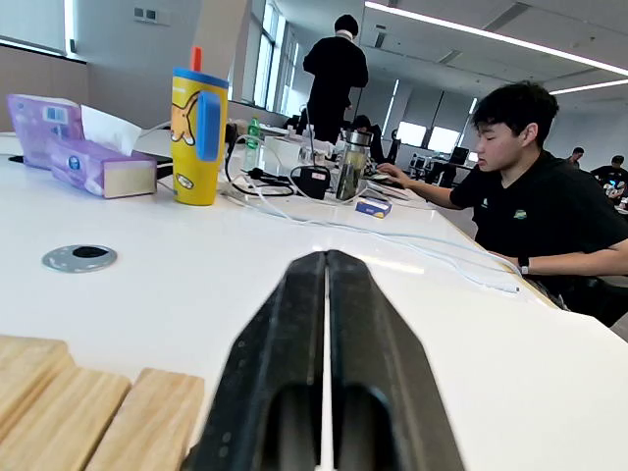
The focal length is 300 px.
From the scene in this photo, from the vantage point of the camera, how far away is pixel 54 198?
0.418 meters

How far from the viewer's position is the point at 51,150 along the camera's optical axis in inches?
20.02

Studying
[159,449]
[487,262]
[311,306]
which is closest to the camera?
[311,306]

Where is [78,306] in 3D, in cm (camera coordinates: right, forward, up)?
(-18.6, 23.1, -4.4)

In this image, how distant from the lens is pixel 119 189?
1.550 ft

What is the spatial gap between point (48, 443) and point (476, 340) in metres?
0.335

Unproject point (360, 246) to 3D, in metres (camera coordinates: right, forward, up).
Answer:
(0.071, 0.506, 0.005)

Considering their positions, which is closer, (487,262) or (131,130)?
(131,130)

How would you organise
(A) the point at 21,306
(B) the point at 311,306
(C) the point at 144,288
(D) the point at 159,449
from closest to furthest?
(B) the point at 311,306, (D) the point at 159,449, (A) the point at 21,306, (C) the point at 144,288

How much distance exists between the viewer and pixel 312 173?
75.4 cm

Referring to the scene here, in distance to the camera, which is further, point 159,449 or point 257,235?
point 257,235

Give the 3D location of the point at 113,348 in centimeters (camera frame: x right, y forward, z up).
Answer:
(-13.9, 20.2, -6.7)

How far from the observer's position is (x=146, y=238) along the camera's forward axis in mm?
364

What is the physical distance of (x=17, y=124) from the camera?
1.597 ft

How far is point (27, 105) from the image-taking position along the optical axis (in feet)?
1.565

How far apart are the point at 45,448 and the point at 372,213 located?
695mm

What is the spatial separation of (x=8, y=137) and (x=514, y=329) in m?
1.055

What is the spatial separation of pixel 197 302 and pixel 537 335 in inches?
14.88

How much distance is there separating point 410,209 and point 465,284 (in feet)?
1.744

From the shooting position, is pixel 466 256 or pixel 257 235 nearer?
pixel 257 235

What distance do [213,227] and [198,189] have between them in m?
0.109

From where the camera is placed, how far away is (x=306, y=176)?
754 millimetres

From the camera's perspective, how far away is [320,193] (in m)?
0.769
